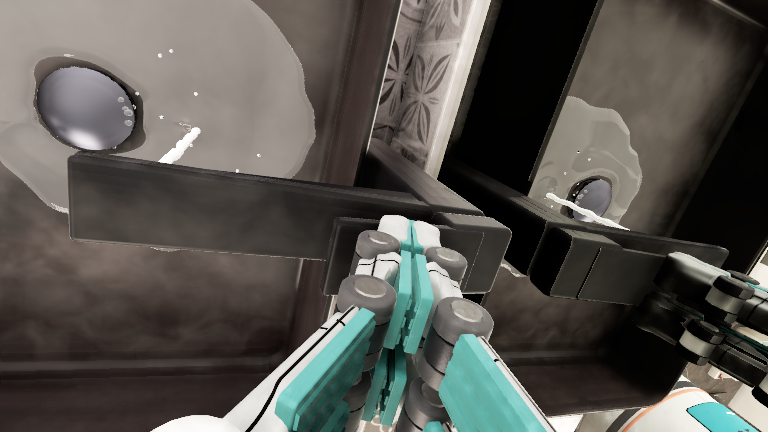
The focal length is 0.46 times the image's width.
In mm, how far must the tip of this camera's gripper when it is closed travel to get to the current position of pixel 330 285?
30

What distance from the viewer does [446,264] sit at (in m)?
0.12

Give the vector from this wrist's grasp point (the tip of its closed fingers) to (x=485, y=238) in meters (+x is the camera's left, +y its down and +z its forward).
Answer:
(-0.046, -0.017, 0.037)

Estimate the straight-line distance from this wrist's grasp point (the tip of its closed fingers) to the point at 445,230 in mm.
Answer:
41

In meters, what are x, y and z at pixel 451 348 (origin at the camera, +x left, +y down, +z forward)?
(-0.016, 0.032, 0.089)

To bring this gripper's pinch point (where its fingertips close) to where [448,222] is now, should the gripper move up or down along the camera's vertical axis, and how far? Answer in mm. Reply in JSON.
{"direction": "up", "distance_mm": 25}

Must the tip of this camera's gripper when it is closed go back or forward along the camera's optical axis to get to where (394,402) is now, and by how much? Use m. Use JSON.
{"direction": "back", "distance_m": 0.038}

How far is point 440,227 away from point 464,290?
0.04m

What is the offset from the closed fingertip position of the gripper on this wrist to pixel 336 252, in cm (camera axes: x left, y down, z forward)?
(2.5, -1.3, 0.6)

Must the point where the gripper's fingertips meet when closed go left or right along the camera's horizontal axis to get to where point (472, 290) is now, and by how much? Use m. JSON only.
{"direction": "right", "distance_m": 0.043}

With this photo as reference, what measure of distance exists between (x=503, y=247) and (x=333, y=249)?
3.66 inches

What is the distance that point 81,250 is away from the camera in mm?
334

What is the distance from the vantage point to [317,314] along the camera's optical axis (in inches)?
12.53

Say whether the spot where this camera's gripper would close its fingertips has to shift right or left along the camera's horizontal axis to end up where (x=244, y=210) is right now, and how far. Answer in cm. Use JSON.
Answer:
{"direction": "left", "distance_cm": 6.9}

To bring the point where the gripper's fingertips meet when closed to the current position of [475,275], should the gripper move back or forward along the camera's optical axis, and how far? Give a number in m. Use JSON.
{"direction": "forward", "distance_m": 0.045}

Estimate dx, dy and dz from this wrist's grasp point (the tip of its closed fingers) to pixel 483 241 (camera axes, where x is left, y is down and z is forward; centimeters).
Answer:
(-4.5, -1.6, 3.8)

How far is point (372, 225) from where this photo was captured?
15.4 centimetres

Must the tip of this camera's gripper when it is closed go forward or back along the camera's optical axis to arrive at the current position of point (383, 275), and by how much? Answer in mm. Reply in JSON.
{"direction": "back", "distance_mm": 42}

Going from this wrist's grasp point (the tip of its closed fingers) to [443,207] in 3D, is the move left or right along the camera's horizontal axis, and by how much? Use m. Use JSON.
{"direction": "right", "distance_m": 0.028}
